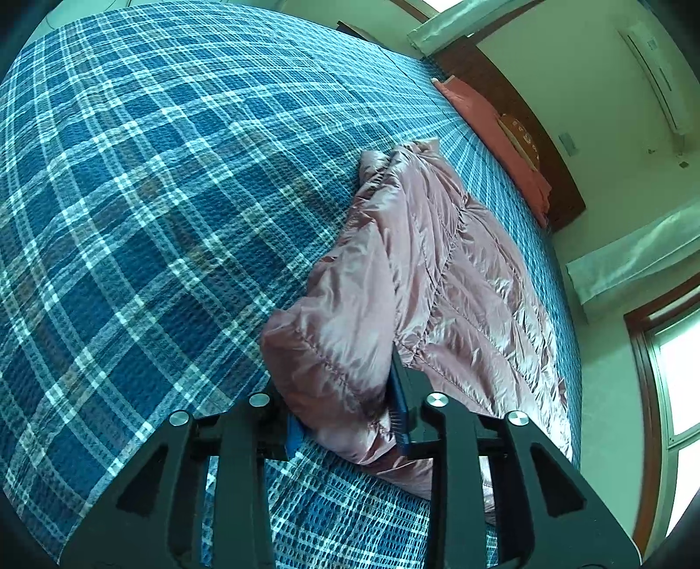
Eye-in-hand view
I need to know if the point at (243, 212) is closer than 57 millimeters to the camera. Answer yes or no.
no
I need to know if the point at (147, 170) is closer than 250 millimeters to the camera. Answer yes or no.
yes
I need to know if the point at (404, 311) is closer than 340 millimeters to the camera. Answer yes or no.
yes
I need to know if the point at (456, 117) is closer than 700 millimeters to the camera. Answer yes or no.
no
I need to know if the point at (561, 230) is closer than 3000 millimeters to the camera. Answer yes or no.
yes
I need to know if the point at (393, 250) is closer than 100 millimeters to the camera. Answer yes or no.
no
